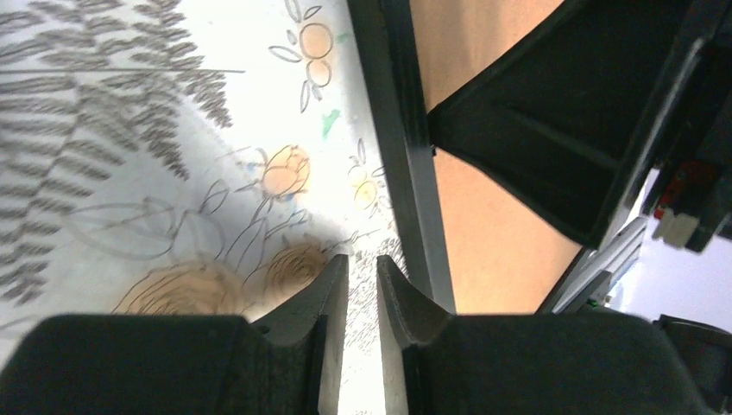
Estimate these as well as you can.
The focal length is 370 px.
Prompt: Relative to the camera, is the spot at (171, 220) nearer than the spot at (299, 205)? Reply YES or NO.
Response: YES

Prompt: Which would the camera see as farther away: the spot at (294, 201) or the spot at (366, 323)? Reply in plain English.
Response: The spot at (366, 323) is the farther one.

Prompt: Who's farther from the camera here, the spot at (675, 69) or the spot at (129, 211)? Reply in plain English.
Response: Farther: the spot at (129, 211)

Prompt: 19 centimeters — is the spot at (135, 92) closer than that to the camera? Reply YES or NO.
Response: YES

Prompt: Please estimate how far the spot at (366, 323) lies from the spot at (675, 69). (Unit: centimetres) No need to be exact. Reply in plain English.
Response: I'd say 14 centimeters.

